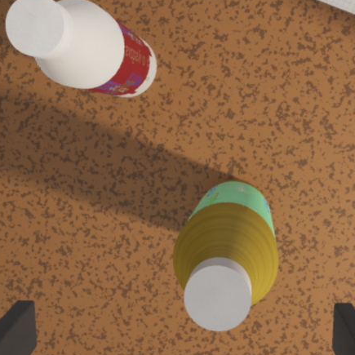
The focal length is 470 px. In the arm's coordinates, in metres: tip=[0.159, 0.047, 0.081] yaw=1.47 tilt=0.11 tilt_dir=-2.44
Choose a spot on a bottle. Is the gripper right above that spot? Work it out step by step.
Bottle: pixel (228, 245)
Spot straight below the gripper: (197, 284)
Gap right in the picture ≈ 0.011 m
Gap up in the picture ≈ 0.011 m
Picture right, in the arm's axes = (cos(yaw), sin(yaw)) = (cos(1.47), sin(1.47)) = (0.101, 0.995)
Picture up, in the arm's axes = (-sin(yaw), cos(yaw)) = (-0.995, 0.101)
Move = gap right × picture right + gap up × picture up = 0.011 × (0.101, 0.995) + 0.011 × (-0.995, 0.101) = (-0.010, 0.012) m
New position = tip + move = (0.159, 0.047) + (-0.010, 0.012) = (0.149, 0.059) m
Length of the move = √((-0.010)² + 0.012²) = 0.016 m
Lined up (within 0.02 m)? 0.016 < 0.02, so yes
